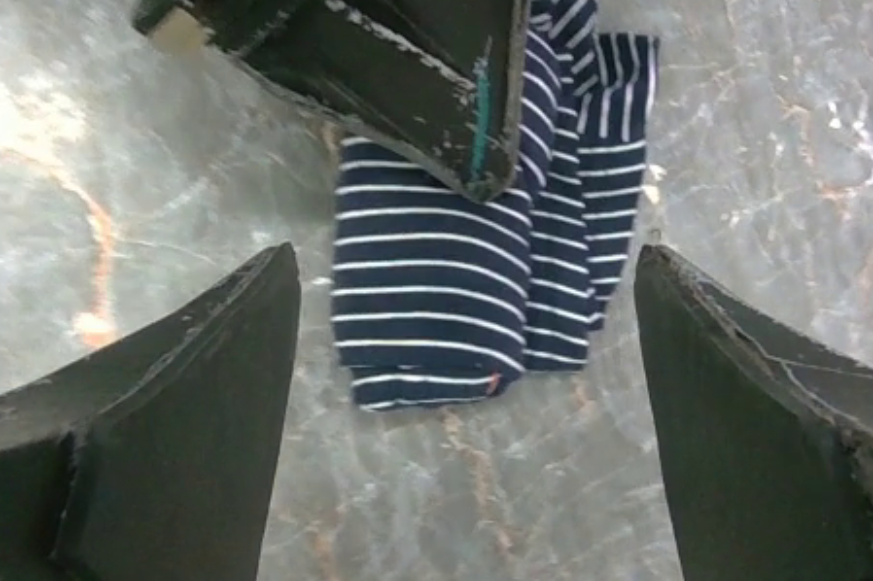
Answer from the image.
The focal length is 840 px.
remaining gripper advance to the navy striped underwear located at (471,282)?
About 0.029 m along the axis.

